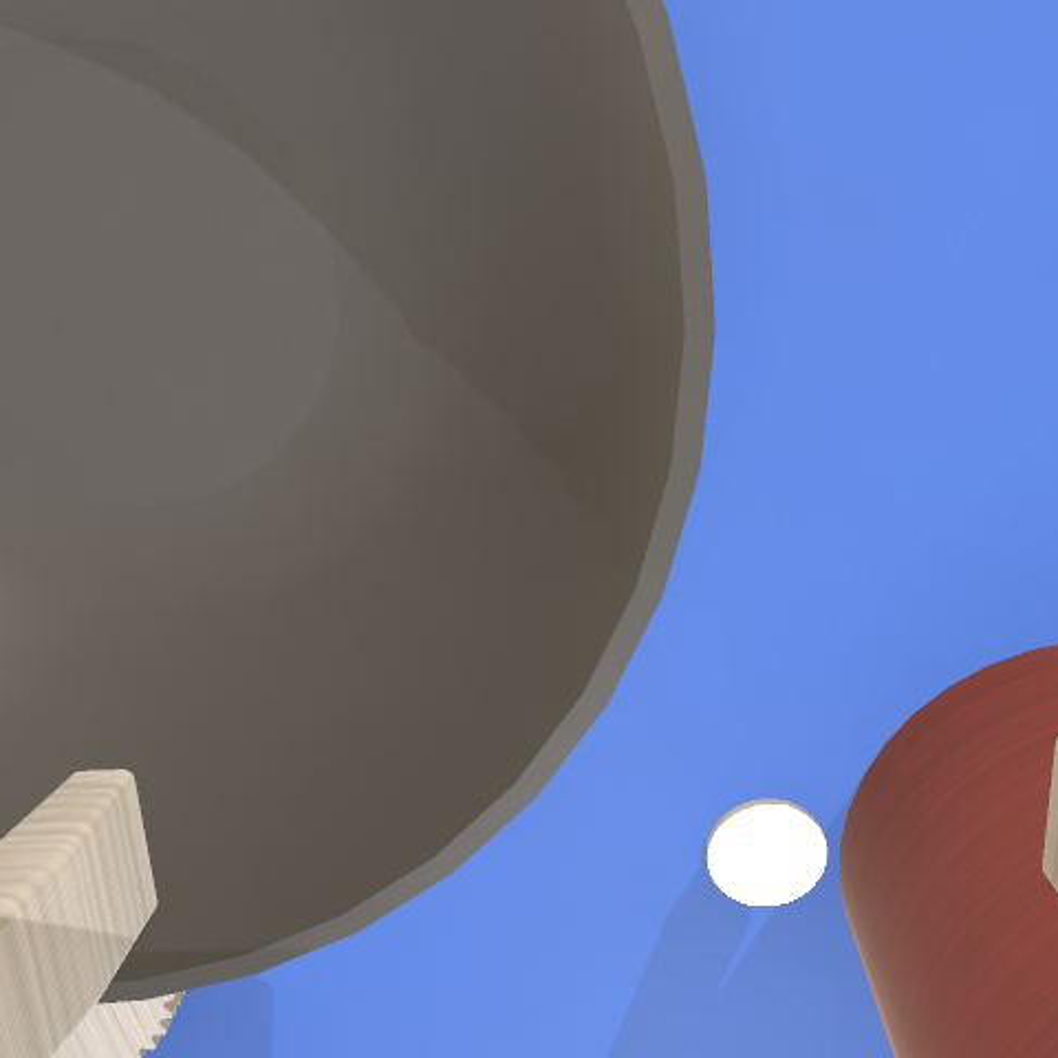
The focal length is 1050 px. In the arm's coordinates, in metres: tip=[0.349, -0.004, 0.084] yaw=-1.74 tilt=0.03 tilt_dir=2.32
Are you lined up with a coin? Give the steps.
Coin: at (765, 851)
Going straight down, the gripper lands at: (597, 609)
Offset right in the picture ≈ 0.028 m
Offset up in the picture ≈ -0.046 m
Picture right, in the arm's axes = (cos(yaw), sin(yaw)) = (cos(-1.74), sin(-1.74)) = (-0.168, -0.986)
Picture up, in the arm's axes = (-sin(yaw), cos(yaw)) = (0.986, -0.168)
Move = offset right · picture right + offset up · picture up = 0.028 · (-0.168, -0.986) + (-0.046) · (0.986, -0.168) = (-0.050, -0.020) m
Target = tip + move = (0.349, -0.004) + (-0.050, -0.020) = (0.299, -0.024) m
Distance to move = √((-0.050)² + (-0.020)²) = 0.054 m
Lined up (within 0.02 m)? 0.054 ≥ 0.02, so no
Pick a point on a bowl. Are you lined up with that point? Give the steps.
Bowl: at (155, 444)
Going straight down, the gripper lands at: (597, 609)
Offset right in the picture ≈ -0.066 m
Offset up in the picture ≈ 0.031 m
Picture right, in the arm's axes = (cos(yaw), sin(yaw)) = (cos(-1.74), sin(-1.74)) = (-0.168, -0.986)
Picture up, in the arm's axes = (-sin(yaw), cos(yaw)) = (0.986, -0.168)
Move = offset right · picture right + offset up · picture up = -0.066 · (-0.168, -0.986) + 0.031 · (0.986, -0.168) = (0.042, 0.060) m
Target = tip + move = (0.349, -0.004) + (0.042, 0.060) = (0.391, 0.056) m
Distance to move = √(0.042² + 0.060²) = 0.073 m
Lined up (within 0.02 m)? 0.073 ≥ 0.02, so no
